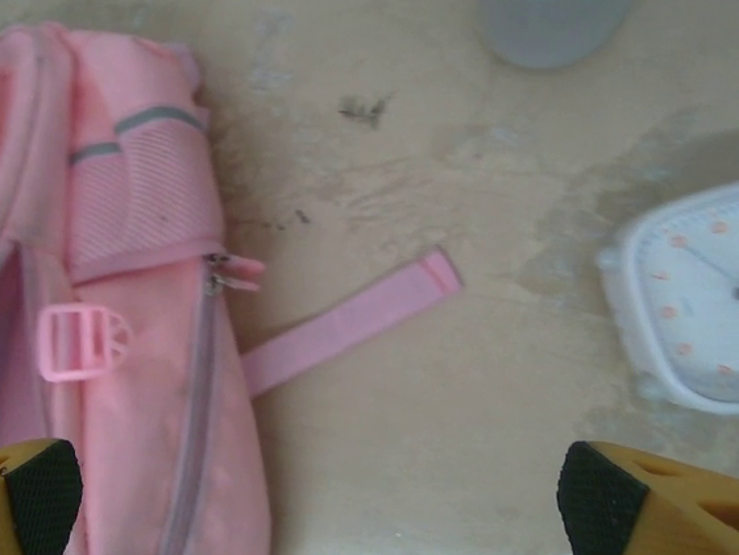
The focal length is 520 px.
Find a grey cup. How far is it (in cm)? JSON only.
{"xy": [548, 8], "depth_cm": 21.8}
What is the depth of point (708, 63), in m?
0.250
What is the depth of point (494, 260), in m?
0.282
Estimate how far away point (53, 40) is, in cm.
31.4
